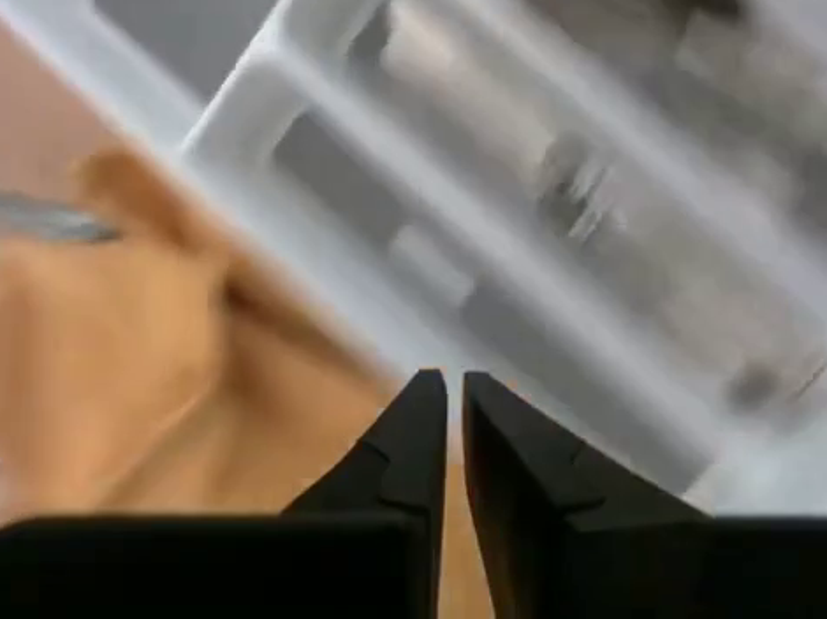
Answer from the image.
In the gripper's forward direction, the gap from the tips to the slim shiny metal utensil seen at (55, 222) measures 0.193 m.
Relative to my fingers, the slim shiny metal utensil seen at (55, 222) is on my left.
